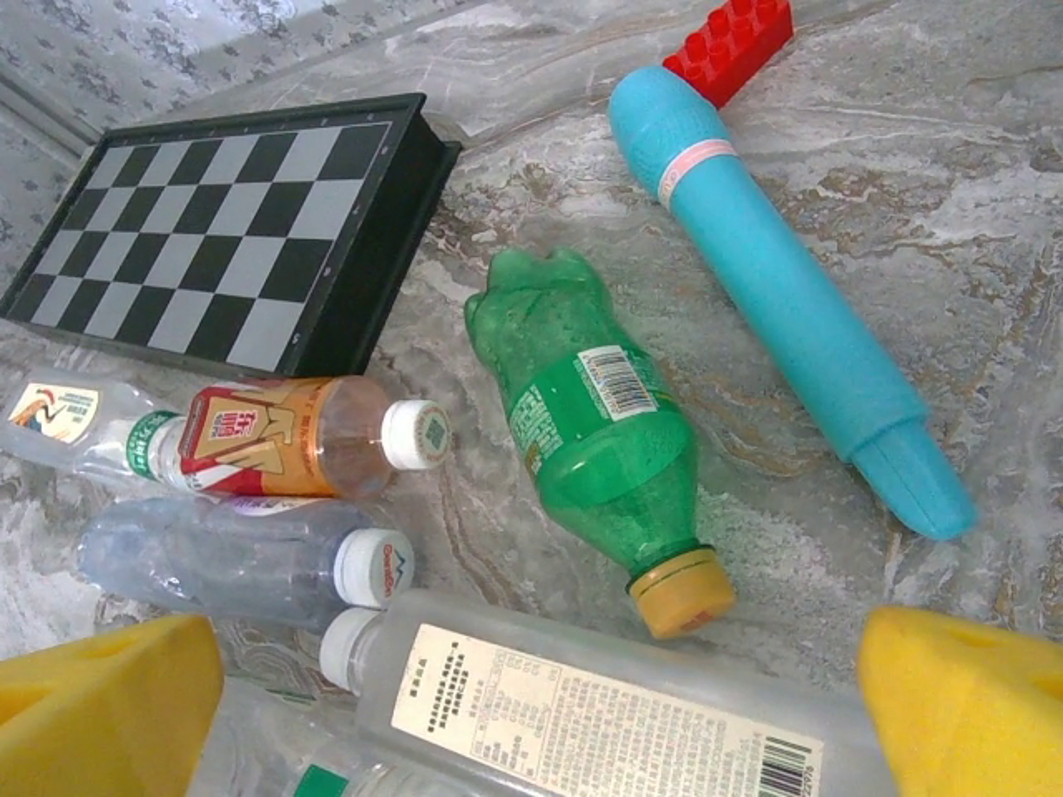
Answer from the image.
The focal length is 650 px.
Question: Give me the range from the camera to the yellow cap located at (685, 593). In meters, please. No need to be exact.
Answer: approx. 0.20 meters

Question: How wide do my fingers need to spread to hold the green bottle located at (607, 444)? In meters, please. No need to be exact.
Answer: approx. 0.06 meters

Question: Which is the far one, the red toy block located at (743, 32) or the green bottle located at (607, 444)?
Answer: the red toy block

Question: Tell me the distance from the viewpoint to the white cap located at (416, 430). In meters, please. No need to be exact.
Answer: approx. 0.27 meters

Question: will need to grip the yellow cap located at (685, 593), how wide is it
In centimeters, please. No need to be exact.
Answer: approx. 3 centimeters

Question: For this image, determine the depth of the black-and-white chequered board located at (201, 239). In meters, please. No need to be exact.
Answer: approx. 0.41 meters

